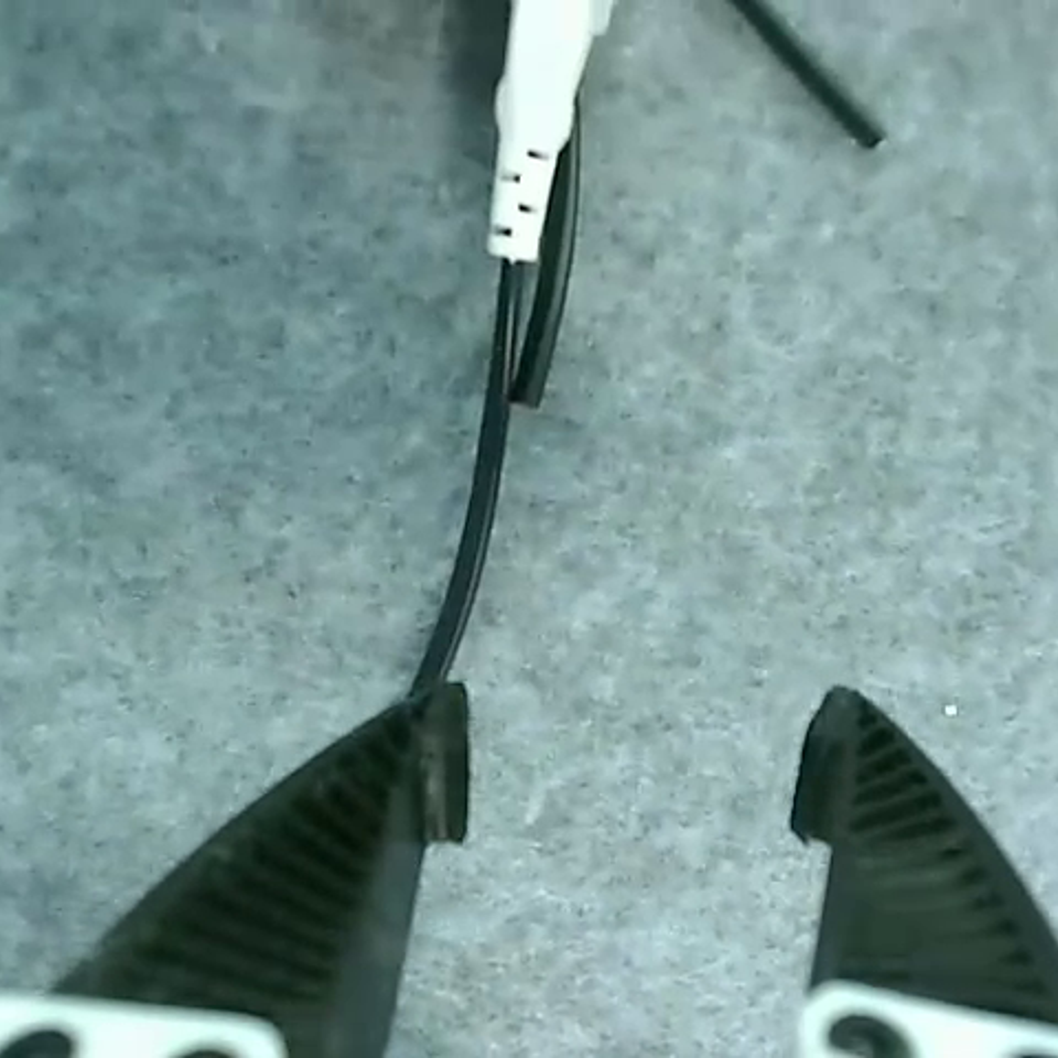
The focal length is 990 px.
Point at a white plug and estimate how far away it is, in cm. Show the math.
Location: (545, 89)
Edges: (495, 111), (569, 133)
Size in the image = √((569 - 495)² + (133 - 111)²) = 77 px
Actual size ≈ 1.0 cm
Distance = focal length × actual size / size in the image = 990 × 1.0 / 77 = 12.9 cm
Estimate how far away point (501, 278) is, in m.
0.15
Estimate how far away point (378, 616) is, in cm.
16.6
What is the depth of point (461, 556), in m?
0.16
